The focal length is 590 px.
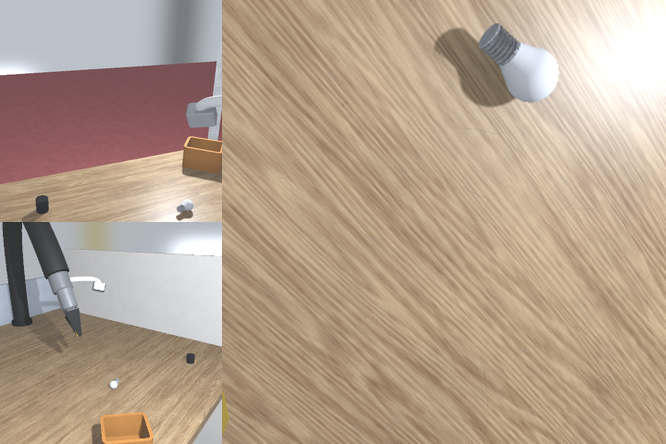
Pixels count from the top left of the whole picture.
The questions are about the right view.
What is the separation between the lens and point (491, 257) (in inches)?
10.85

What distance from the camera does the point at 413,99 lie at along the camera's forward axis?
24.8 centimetres

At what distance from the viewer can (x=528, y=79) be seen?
0.807ft

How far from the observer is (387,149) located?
0.808 feet

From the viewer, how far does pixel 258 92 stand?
0.222 meters

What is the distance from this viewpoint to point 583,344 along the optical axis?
30.7 centimetres

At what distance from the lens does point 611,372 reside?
0.319m

